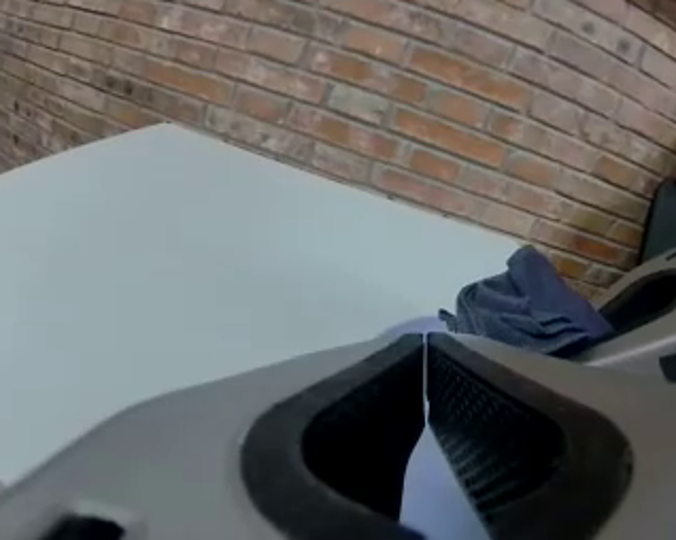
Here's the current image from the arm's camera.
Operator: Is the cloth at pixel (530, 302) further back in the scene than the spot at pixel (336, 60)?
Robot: no
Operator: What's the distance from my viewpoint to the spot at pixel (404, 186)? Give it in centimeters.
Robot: approximately 60.5 cm
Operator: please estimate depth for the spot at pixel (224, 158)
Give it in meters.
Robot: approximately 0.597 m
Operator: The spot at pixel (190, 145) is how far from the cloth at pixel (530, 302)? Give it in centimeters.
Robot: approximately 64.6 cm
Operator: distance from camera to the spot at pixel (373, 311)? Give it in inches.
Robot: approximately 15.3 in
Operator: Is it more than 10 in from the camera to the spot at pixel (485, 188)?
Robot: yes
